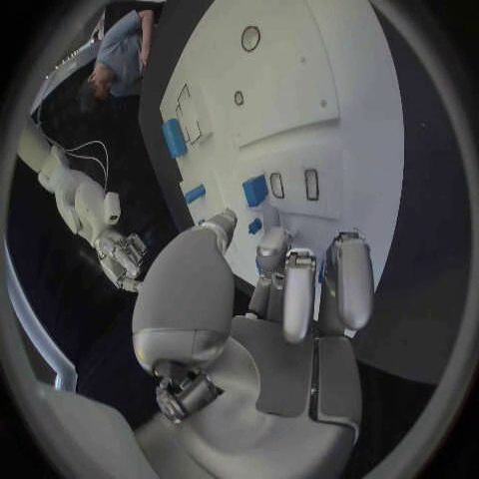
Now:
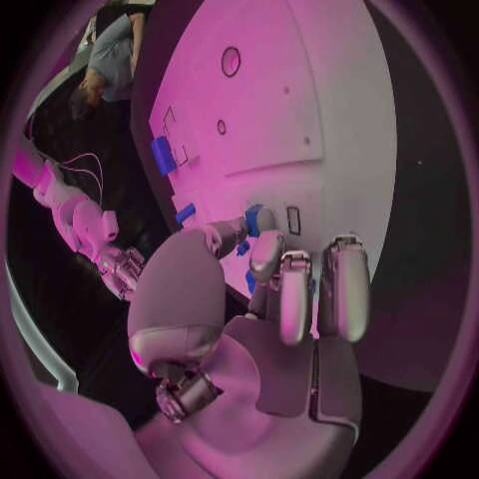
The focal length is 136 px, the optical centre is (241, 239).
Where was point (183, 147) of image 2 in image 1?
[197, 122]
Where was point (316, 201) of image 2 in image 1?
[334, 161]
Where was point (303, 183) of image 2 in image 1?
[321, 145]
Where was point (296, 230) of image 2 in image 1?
[314, 194]
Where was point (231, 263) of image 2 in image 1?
[239, 251]
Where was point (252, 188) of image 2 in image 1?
[268, 156]
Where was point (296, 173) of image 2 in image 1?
[313, 135]
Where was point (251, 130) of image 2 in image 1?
[269, 97]
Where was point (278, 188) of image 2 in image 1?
[296, 152]
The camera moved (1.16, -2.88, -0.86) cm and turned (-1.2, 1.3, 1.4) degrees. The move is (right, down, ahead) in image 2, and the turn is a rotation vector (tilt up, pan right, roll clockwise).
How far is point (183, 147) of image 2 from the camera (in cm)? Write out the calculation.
In image 1: (197, 122)
Lens distortion: too large to triangulate
Estimated depth ≈ 15.4 cm
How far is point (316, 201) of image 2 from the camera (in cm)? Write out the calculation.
In image 1: (334, 161)
Lens distortion: too large to triangulate
Estimated depth ≈ 9.5 cm
